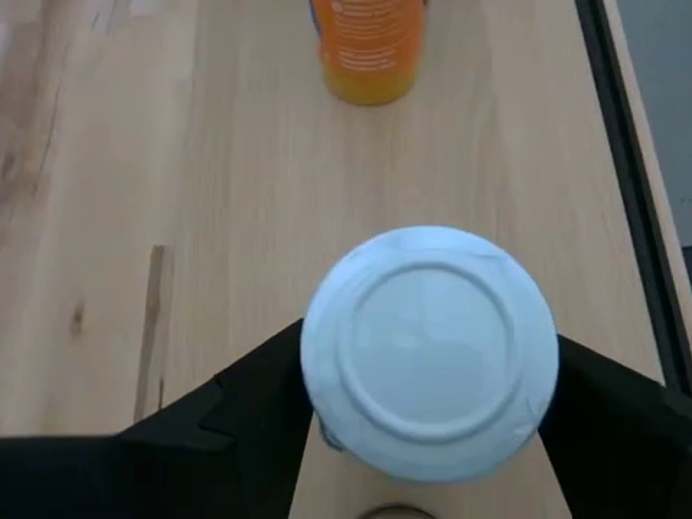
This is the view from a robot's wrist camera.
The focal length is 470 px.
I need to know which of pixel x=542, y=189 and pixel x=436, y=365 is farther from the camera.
Pixel x=542, y=189
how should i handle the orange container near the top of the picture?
hold it gently around the sides and keep it upright in case it's open.
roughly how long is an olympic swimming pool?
50 metres
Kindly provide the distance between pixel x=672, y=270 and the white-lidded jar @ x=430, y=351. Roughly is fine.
13 inches
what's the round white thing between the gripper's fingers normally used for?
it looks like a lid, which keeps a container closed and its contents inside.
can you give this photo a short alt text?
black gripper around a white-topped container over a wooden table
